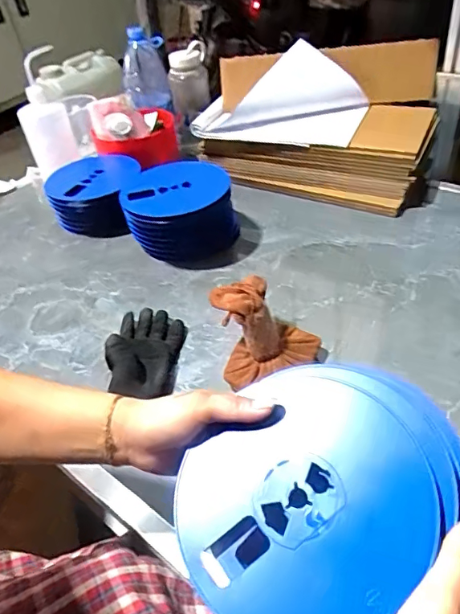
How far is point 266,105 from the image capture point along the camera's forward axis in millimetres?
938

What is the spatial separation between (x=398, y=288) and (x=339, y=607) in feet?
1.56

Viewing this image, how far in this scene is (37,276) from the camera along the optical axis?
804 millimetres

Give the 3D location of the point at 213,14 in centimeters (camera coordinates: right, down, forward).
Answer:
(-4.7, -85.5, 141.5)

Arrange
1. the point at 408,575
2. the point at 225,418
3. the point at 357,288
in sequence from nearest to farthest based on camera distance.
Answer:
the point at 408,575 < the point at 225,418 < the point at 357,288

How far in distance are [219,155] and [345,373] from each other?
72.1cm

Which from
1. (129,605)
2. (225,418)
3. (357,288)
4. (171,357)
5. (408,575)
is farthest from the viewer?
(357,288)

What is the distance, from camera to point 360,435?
33.5cm

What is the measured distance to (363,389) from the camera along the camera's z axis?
343 mm

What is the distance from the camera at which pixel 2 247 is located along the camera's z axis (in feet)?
2.90

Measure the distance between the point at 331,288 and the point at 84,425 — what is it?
0.44 metres

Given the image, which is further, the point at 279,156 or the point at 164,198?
the point at 279,156

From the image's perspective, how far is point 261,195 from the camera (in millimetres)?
947

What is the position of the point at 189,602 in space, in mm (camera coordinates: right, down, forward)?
(-39, 290, 462)

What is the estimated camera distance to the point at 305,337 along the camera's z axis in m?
0.59

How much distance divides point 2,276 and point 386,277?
0.63 metres

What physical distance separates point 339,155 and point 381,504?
25.02 inches

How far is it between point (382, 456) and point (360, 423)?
0.03 meters

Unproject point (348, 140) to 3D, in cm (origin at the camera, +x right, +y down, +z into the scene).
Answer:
(23.7, -33.1, 95.4)

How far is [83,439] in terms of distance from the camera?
366 millimetres

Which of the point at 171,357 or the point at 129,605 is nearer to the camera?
the point at 129,605

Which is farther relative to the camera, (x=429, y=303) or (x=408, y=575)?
(x=429, y=303)

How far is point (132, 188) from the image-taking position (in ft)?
2.65
